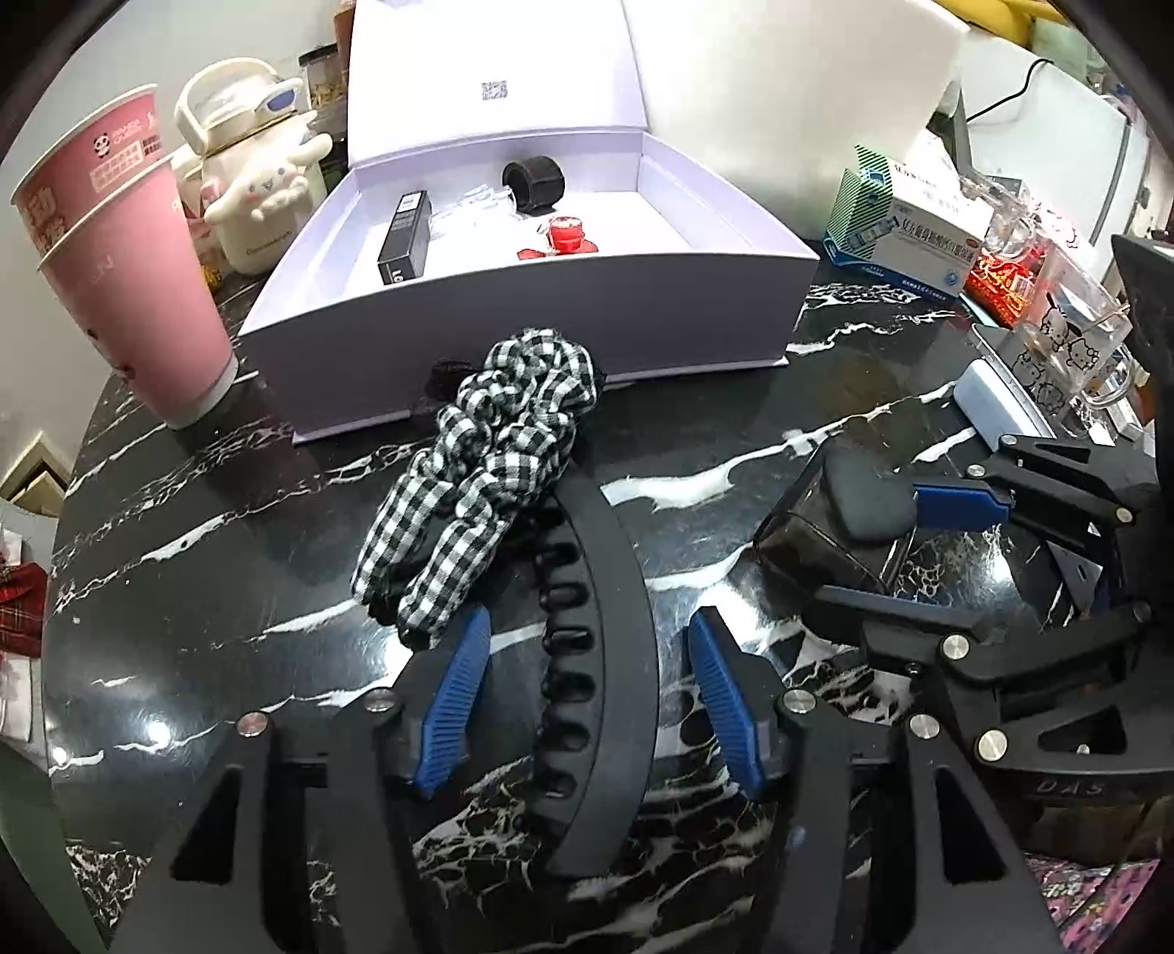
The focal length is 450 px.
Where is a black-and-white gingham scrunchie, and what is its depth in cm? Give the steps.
Location: (485, 455)
Edge pixels: (427, 447), (519, 514)
Apparent size = √((519 - 427)² + (514 - 447)²) = 114 px
Physical size ≈ 3.1 cm
Depth = focal length · physical size / apparent size = 450 · 3.1 / 114 = 12.2 cm
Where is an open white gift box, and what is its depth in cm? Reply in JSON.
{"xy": [514, 308], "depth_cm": 14.1}
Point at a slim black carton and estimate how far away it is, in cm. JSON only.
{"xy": [404, 235], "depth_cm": 20.5}
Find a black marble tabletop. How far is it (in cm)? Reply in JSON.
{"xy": [221, 587], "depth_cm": 12.7}
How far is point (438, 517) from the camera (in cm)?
11.5
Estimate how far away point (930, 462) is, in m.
0.163
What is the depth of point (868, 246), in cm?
23.8
